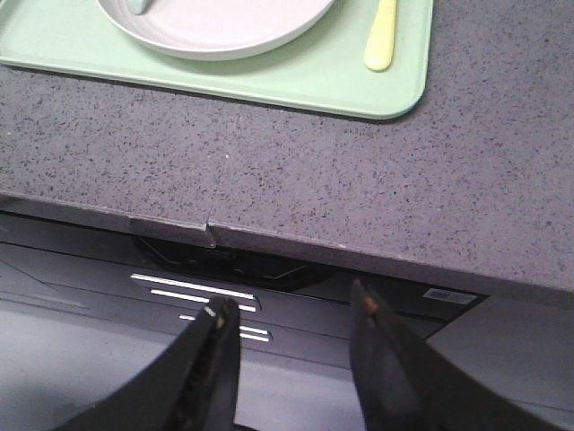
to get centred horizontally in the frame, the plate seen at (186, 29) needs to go right.
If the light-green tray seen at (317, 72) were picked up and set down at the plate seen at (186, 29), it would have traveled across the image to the left.
